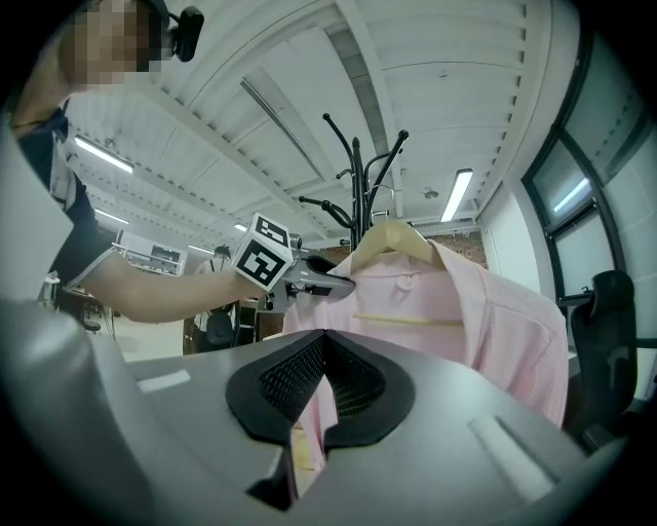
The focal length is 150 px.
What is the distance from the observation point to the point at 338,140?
1224 mm

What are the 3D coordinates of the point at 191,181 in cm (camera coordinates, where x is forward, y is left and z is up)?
(202.5, 240.9, 135.2)

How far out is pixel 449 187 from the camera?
2.01 metres

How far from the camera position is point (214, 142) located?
127.9 cm

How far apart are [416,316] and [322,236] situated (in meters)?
3.67

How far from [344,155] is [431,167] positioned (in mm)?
1346

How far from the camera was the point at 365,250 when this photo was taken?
0.24 metres

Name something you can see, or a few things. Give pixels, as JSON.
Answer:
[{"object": "robe", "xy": [482, 318]}]

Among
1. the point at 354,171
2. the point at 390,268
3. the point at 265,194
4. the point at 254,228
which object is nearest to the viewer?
the point at 254,228

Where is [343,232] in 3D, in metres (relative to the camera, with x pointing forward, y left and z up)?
(3.774, -0.385, 0.624)

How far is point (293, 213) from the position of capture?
2819 millimetres

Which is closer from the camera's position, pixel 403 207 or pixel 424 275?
pixel 424 275

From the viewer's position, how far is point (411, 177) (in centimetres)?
196.6

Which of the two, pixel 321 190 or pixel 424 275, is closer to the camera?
pixel 424 275

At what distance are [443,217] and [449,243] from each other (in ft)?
2.74

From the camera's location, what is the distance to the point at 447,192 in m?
2.13

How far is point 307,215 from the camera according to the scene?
3.13m

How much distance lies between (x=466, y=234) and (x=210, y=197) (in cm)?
517.6
